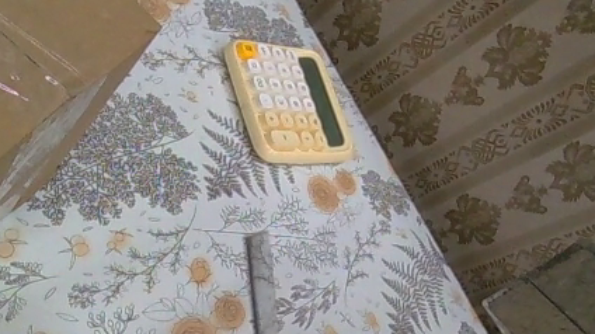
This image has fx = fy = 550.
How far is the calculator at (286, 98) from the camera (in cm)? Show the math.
True size ≈ 12.6 cm
Edges: (269, 43), (308, 164)
Apparent size = √((308 − 269)² + (164 − 43)²) = 127 px
Distance = focal length × true size ÷ apparent size = 550 × 12.6 ÷ 127 = 54.6 cm
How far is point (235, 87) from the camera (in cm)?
50.8
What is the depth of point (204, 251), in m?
0.431
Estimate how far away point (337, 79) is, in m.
0.633
